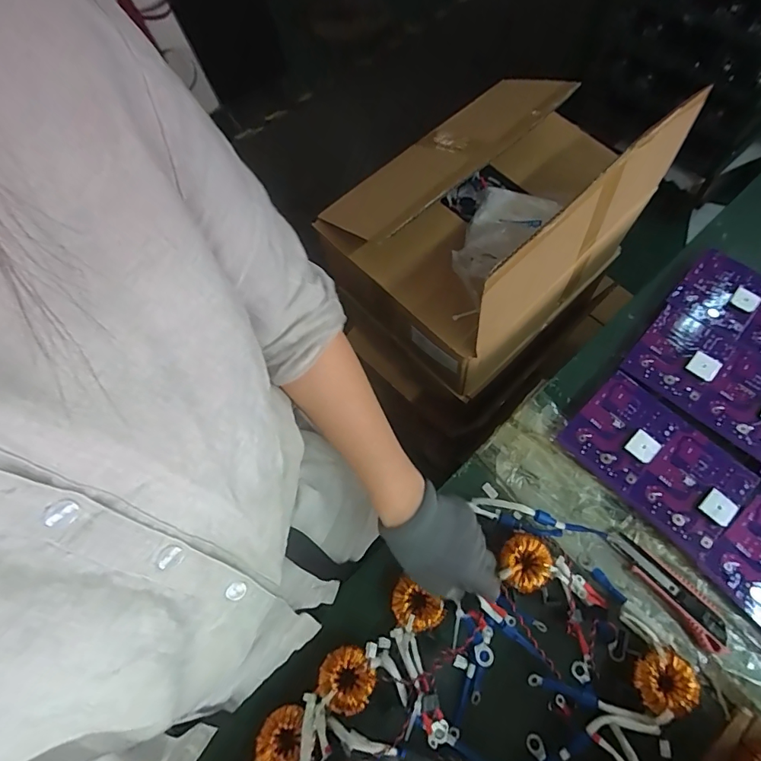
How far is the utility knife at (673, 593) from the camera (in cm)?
49.8
